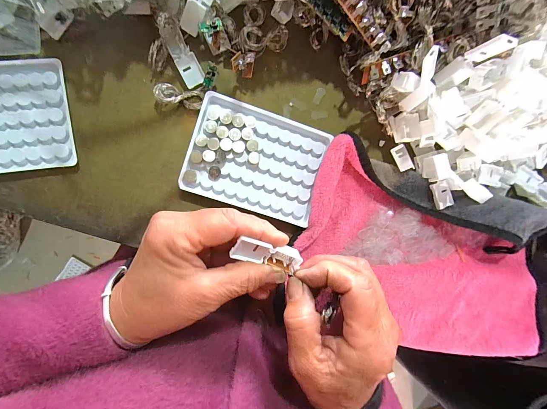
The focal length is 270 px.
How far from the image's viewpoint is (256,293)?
220mm

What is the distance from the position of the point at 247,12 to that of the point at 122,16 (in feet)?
0.37

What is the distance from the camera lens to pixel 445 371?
0.71 m

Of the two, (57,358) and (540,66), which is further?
(540,66)

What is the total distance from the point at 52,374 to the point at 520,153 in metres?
0.43

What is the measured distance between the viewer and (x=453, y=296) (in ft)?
0.99

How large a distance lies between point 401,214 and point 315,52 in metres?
0.19

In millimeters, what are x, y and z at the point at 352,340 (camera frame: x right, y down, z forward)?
(51, 90, 179)

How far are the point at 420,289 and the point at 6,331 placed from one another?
351 millimetres

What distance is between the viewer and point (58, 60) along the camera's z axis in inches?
9.08

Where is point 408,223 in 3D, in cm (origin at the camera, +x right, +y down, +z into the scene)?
(13.9, 2.0, 29.3)

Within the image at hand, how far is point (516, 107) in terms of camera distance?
0.26 meters

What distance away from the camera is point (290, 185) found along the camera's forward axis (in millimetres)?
268

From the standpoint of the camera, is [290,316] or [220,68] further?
[220,68]

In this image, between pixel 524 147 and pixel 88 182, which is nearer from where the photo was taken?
pixel 88 182

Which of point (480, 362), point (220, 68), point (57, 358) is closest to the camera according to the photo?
point (57, 358)

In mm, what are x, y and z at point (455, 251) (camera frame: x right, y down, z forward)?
(194, 52, 307)

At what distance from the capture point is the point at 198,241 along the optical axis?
0.559ft

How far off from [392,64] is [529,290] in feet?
0.92

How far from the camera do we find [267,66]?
0.28 meters

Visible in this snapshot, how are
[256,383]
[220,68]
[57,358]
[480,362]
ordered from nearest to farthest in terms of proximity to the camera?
1. [57,358]
2. [256,383]
3. [220,68]
4. [480,362]

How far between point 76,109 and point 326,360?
0.965 feet

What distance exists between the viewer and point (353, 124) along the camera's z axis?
0.29 meters
